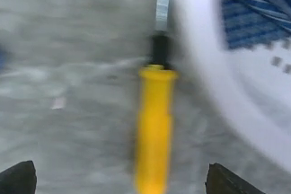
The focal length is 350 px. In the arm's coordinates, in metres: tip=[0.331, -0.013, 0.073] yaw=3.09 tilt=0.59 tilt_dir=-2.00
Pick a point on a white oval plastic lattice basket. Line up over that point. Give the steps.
White oval plastic lattice basket: pixel (242, 125)
Where the gripper would land: (98, 123)
Gap right in the image ≈ 0.052 m
Gap up in the image ≈ 0.018 m
Image right, in the arm's axes = (cos(yaw), sin(yaw)) = (cos(3.09), sin(3.09)) = (-0.999, 0.052)
Image up, in the arm's axes = (-sin(yaw), cos(yaw)) = (-0.052, -0.999)
Move = gap right · image right + gap up · image up = 0.052 · (-0.999, 0.052) + 0.018 · (-0.052, -0.999) = (-0.053, -0.015) m
Goal = tip + move = (0.331, -0.013) + (-0.053, -0.015) = (0.278, -0.028) m
Distance to move = √((-0.053)² + (-0.015)²) = 0.055 m
Lined up before moving (within 0.02 m)? 0.055 ≥ 0.02, so no
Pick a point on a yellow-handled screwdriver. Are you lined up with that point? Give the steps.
Yellow-handled screwdriver: pixel (151, 133)
Where the gripper would land: (98, 123)
Gap right in the image ≈ 0.029 m
Gap up in the image ≈ -0.003 m
Image right, in the arm's axes = (cos(yaw), sin(yaw)) = (cos(3.09), sin(3.09)) = (-0.999, 0.052)
Image up, in the arm's axes = (-sin(yaw), cos(yaw)) = (-0.052, -0.999)
Move = gap right · image right + gap up · image up = 0.029 · (-0.999, 0.052) + (-0.003) · (-0.052, -0.999) = (-0.029, 0.005) m
Goal = tip + move = (0.331, -0.013) + (-0.029, 0.005) = (0.302, -0.008) m
Distance to move = √((-0.029)² + 0.005²) = 0.029 m
Lined up (within 0.02 m)? 0.029 ≥ 0.02, so no
